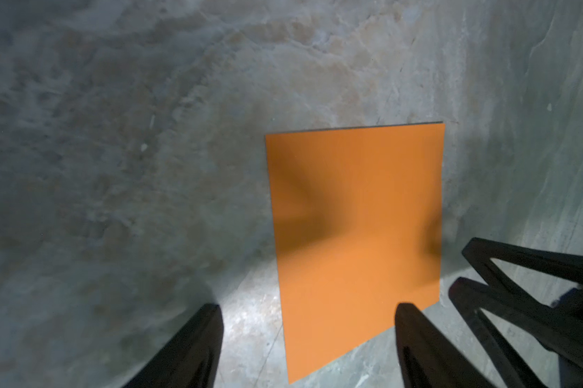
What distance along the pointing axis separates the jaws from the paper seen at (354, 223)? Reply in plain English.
Depth-wise, along the approach, the paper seen at (354, 223) lies in front of the fingers by 45 millimeters.
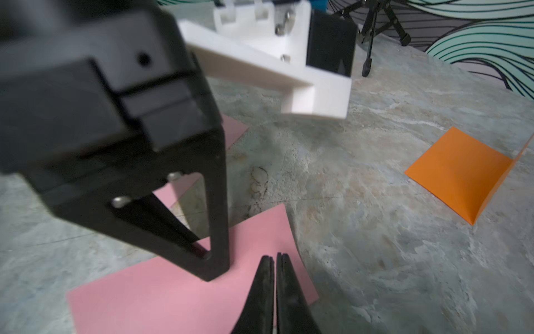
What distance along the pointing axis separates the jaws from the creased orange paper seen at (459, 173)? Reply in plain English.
Depth-wise, along the approach, the creased orange paper seen at (459, 173) lies in front of the fingers by 96 millimeters.
